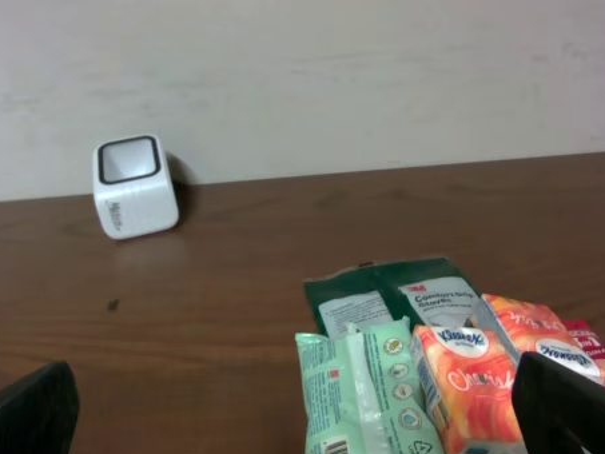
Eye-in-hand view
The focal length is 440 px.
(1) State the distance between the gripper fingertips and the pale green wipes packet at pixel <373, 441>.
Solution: Estimated at 16.4 cm.
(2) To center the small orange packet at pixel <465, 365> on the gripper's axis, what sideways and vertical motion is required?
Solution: Move the gripper 10.1 cm to the right and 9.7 cm down.
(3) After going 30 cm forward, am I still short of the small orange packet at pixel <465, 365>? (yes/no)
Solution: no
